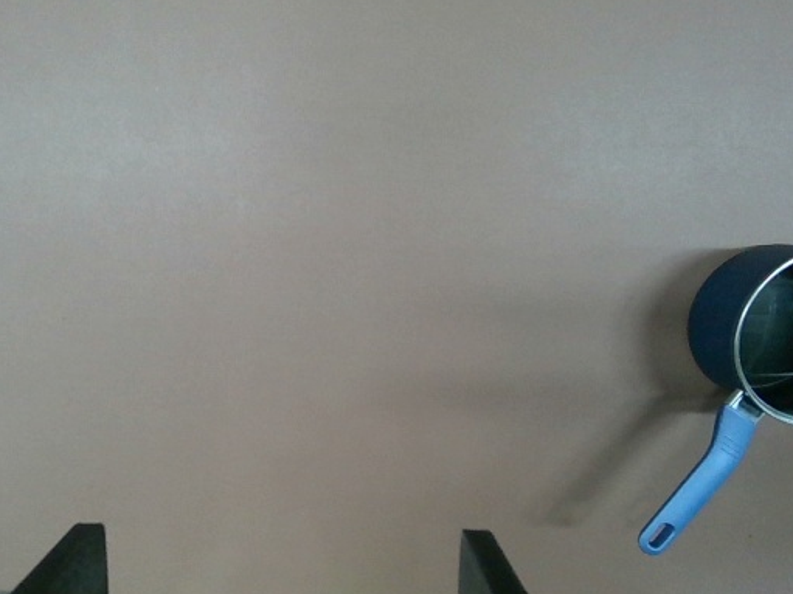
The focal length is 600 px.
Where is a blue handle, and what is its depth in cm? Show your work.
Position in the image: (739, 416)
Edges: (653, 554), (751, 405)
Size in the image = √((751 - 653)² + (554 - 405)²) = 178 px
Physical size ≈ 17.1 cm
Depth = focal length · physical size / size in the image = 600 · 17.1 / 178 = 57.6 cm
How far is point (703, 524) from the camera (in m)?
0.677
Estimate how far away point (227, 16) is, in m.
0.576
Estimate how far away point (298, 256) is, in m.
0.621
